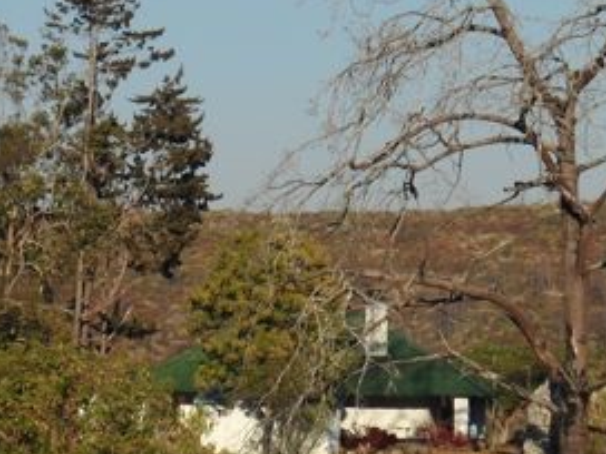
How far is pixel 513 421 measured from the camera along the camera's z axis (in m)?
33.6

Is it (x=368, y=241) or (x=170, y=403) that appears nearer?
(x=368, y=241)

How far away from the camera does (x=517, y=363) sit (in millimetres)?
35615

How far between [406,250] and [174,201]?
1361 inches

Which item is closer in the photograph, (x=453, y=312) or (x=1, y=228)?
(x=1, y=228)

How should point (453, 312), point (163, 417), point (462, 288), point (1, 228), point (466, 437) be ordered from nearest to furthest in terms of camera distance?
1. point (462, 288)
2. point (163, 417)
3. point (466, 437)
4. point (1, 228)
5. point (453, 312)

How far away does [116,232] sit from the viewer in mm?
39835

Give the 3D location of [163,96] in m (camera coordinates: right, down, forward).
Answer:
(-3.93, -3.68, 42.32)

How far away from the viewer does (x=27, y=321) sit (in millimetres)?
35298

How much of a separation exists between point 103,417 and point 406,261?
140 feet

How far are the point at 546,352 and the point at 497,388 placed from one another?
46.9ft

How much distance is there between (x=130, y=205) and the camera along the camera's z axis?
42.1m

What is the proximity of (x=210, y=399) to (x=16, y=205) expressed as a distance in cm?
923

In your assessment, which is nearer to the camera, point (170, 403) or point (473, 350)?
point (170, 403)

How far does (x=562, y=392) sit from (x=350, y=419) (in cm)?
1565

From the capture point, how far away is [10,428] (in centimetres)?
2803

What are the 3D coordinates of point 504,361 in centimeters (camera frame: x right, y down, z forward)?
(484, 324, 3590)

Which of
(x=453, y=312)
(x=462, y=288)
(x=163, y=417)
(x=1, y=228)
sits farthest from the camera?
(x=453, y=312)

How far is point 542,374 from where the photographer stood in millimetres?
35018

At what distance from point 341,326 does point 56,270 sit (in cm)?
2204

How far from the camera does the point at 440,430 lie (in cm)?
3490

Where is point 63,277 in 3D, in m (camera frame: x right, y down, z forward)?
(-6.43, 1.35, 40.24)

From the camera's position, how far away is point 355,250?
18558 mm
